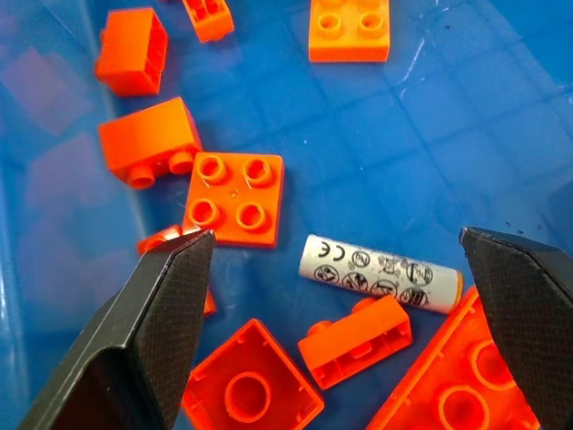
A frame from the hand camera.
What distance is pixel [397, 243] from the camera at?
Pixel [397, 243] sits about 0.127 m away.
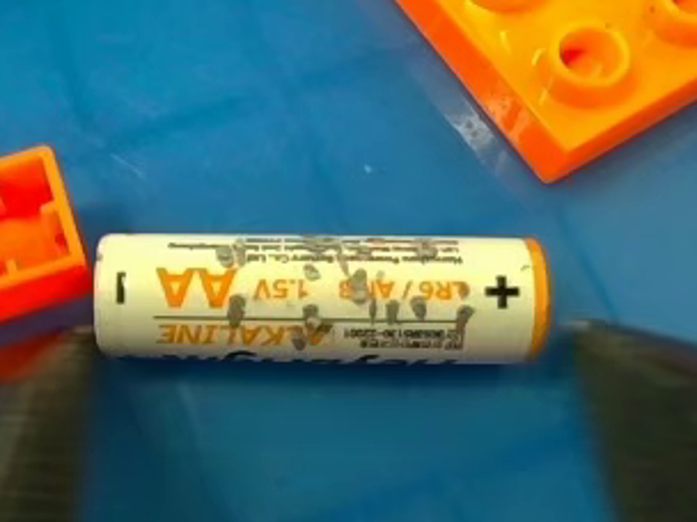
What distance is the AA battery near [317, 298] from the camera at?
The AA battery near [317, 298] sits about 0.101 m away.
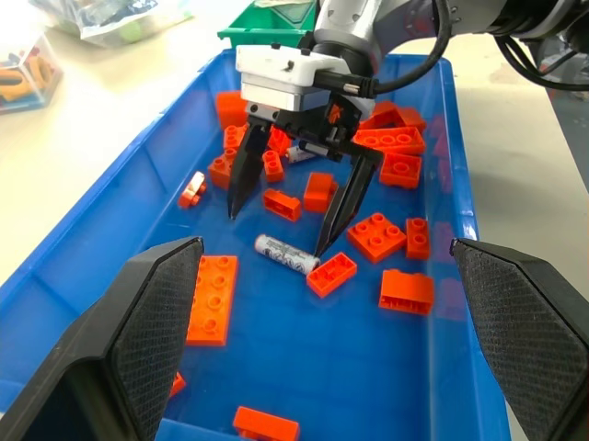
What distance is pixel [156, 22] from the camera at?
Pixel [156, 22] sits about 0.595 m away.
